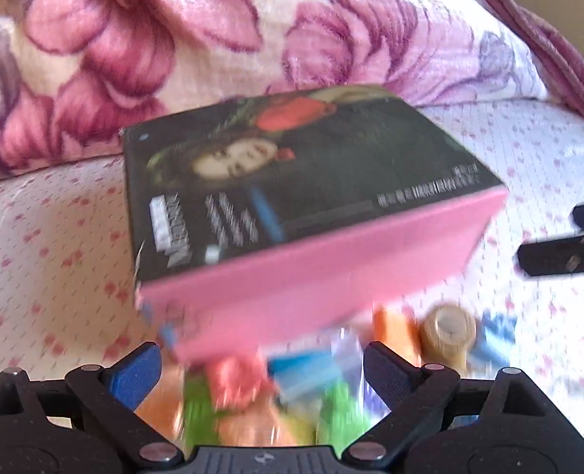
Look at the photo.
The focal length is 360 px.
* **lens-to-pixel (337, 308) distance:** 26 centimetres.
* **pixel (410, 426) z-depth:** 7 centimetres.
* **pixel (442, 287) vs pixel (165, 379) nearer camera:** Pixel (165, 379).
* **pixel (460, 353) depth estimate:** 24 centimetres.
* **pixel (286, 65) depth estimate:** 44 centimetres.
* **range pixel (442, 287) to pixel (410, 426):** 27 centimetres.
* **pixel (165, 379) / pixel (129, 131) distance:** 22 centimetres.
